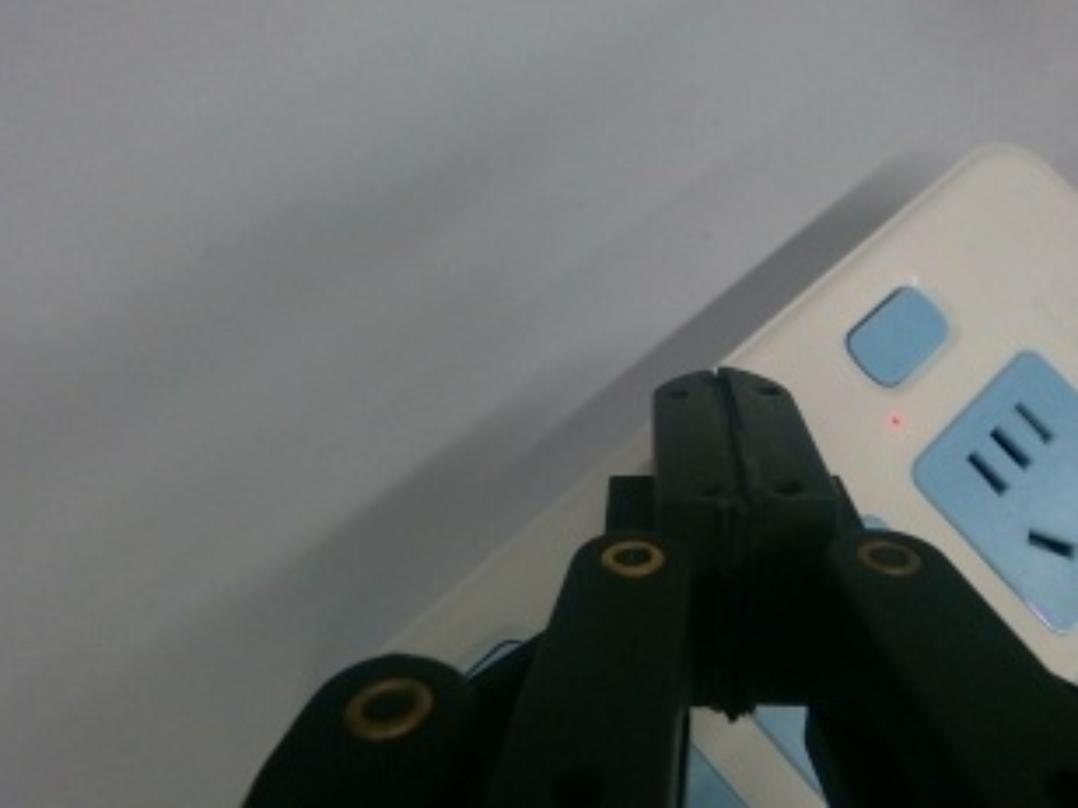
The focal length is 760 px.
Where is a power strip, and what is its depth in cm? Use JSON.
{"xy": [1030, 400], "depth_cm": 12.5}
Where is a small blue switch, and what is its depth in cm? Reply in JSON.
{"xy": [897, 337], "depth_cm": 12.5}
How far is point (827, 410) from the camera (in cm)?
11.9
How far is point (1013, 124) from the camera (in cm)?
18.0
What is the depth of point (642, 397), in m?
0.145
